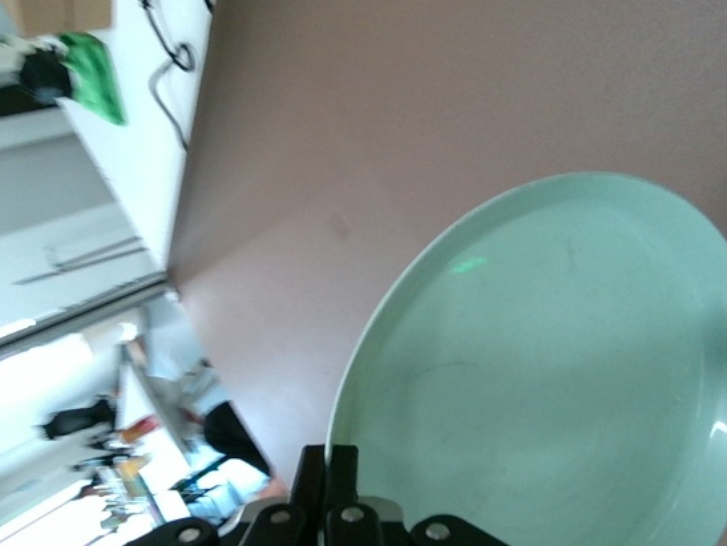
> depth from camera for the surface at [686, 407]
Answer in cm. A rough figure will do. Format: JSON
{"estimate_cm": 20}
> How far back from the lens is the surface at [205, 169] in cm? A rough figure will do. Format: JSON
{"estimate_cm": 73}
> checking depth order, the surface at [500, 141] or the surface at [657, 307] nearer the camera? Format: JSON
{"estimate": "surface at [657, 307]"}
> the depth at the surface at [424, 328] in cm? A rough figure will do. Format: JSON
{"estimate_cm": 16}
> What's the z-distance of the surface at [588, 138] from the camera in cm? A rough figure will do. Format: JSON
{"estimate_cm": 31}
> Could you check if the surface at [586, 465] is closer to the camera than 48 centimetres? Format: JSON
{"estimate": true}
